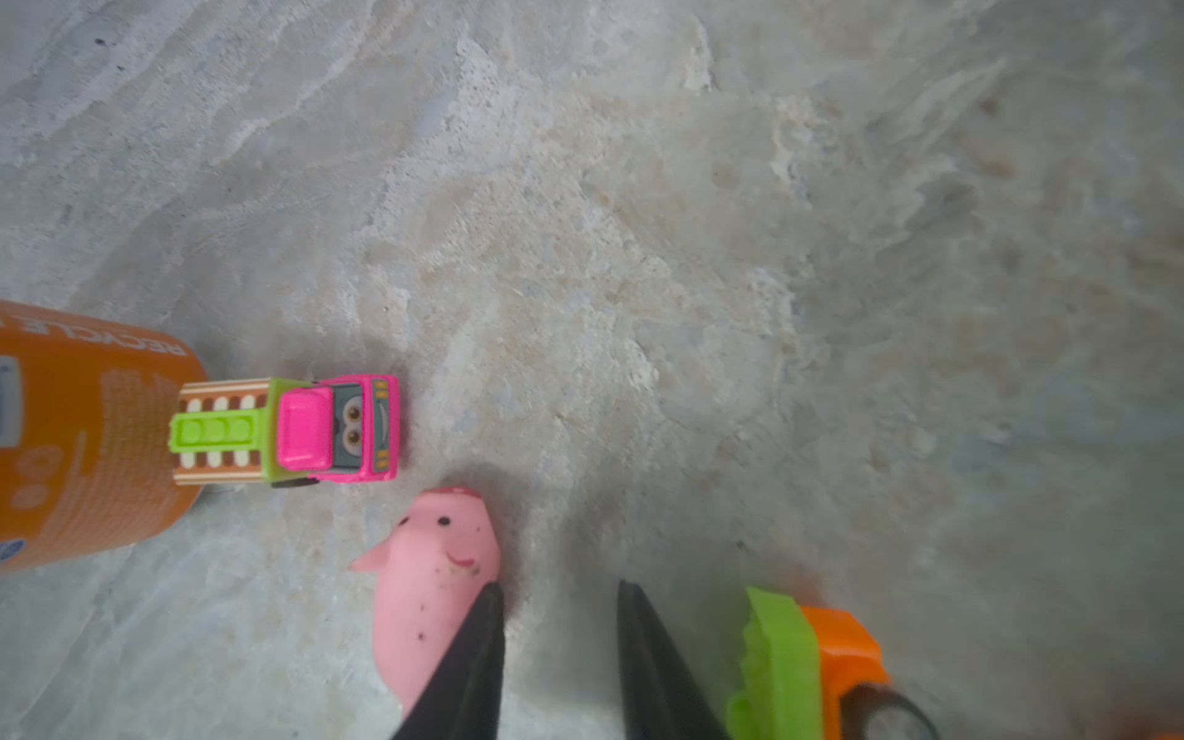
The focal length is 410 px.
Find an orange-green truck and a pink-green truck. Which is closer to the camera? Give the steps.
Orange-green truck: pixel (806, 666), depth ~ 8.4 cm
Pink-green truck: pixel (288, 429), depth ~ 10.8 cm
Depths: 8.4 < 10.8
Closer: orange-green truck
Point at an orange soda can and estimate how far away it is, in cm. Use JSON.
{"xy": [84, 435], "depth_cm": 10.3}
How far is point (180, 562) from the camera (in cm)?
14.1
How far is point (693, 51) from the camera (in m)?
0.13
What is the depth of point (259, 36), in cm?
16.4
